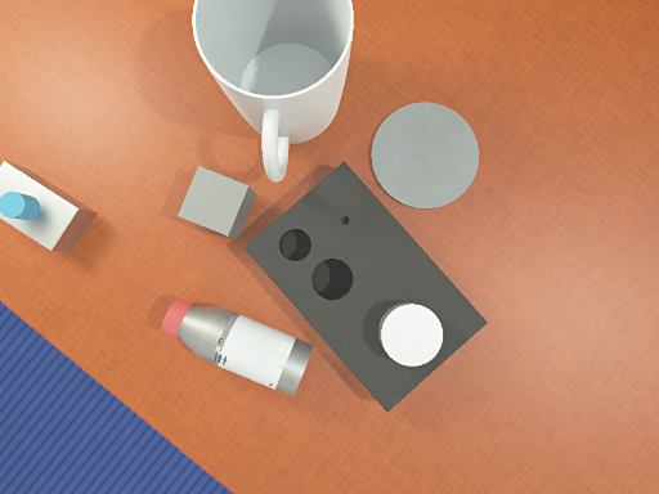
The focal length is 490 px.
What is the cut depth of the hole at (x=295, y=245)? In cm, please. 2
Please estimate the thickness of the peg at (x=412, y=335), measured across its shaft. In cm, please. 4
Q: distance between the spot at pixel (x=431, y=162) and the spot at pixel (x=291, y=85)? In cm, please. 13
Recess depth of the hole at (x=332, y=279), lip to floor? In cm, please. 3
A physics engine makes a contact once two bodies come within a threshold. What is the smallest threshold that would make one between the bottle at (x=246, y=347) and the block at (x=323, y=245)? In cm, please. 1
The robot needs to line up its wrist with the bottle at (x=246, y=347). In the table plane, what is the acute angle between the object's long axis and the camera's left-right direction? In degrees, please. 22
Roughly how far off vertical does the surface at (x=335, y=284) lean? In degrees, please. 90
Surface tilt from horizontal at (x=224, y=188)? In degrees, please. 0
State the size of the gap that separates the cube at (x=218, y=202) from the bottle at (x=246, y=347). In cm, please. 6
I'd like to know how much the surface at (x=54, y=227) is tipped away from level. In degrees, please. 0
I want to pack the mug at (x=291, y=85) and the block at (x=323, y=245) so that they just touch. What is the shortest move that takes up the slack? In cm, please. 2
